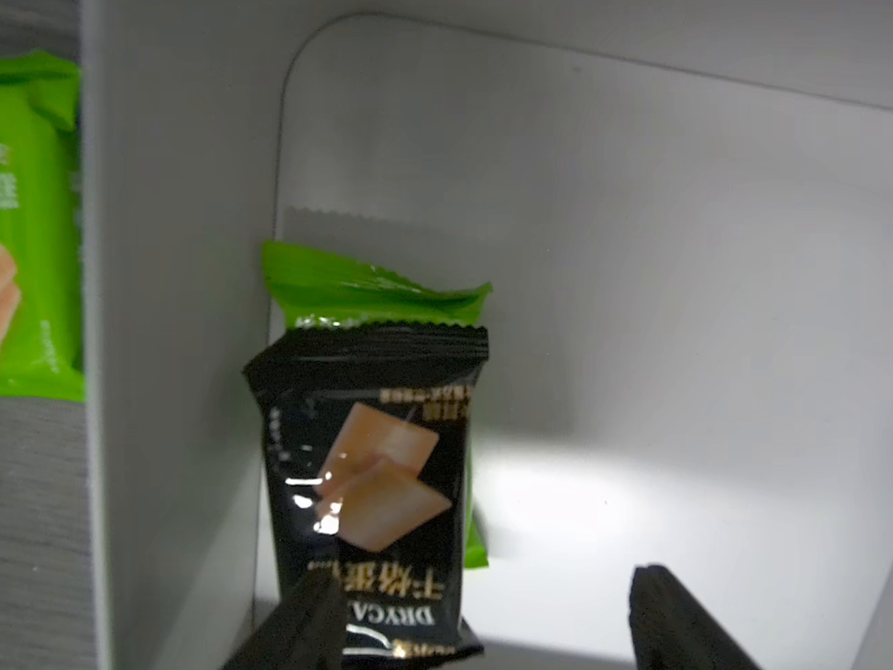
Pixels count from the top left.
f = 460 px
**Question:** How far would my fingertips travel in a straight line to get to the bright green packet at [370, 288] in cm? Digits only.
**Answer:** 6.7

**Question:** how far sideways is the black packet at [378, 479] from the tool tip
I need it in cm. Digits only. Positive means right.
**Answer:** -1.9

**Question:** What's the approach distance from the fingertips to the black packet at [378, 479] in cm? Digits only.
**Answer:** 0.9

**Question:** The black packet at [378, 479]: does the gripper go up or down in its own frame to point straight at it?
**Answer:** up

